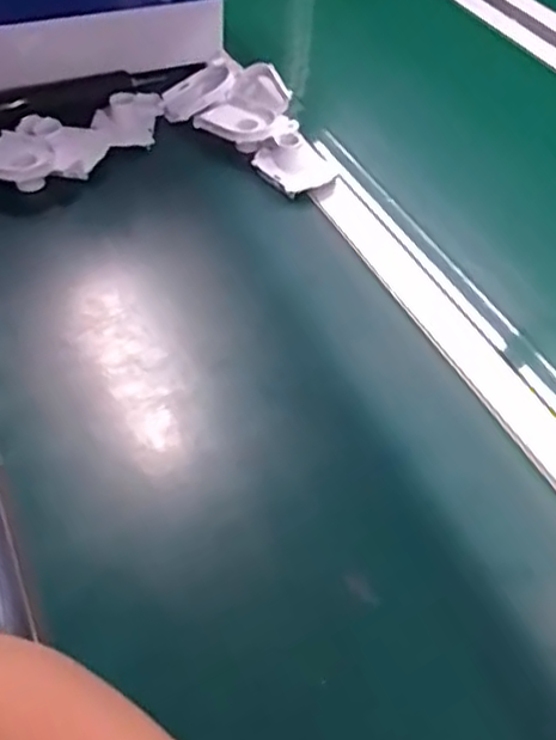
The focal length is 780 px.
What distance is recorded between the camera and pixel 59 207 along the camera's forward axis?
2.484 feet

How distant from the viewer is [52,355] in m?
0.628

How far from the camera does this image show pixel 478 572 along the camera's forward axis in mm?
494

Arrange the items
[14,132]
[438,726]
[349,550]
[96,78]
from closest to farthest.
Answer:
[438,726]
[349,550]
[14,132]
[96,78]

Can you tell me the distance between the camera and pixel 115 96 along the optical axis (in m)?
0.811

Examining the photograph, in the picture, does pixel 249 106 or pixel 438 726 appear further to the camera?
pixel 249 106

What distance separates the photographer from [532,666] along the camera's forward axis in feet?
1.492

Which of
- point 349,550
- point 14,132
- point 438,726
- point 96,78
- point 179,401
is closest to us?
point 438,726

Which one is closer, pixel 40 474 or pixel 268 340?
pixel 40 474

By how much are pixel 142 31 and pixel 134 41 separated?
14 millimetres

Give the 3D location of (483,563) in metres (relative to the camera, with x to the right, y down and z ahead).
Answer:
(0.130, 0.122, 0.499)

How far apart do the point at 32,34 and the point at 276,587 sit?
1.945 ft

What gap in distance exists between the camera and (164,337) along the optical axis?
0.628m

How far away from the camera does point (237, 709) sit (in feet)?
1.511

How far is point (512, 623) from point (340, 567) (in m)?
0.108

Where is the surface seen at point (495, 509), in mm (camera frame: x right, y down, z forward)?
(147, 94, 528)

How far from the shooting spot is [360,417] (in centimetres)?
57.5

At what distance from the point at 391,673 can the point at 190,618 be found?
0.417 feet

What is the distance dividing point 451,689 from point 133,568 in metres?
0.212

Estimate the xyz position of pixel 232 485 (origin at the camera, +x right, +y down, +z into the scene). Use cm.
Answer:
(-3.1, 8.0, 54.9)

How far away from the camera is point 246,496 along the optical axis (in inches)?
21.38

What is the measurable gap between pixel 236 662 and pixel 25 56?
624 mm

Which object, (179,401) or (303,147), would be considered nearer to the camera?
(179,401)
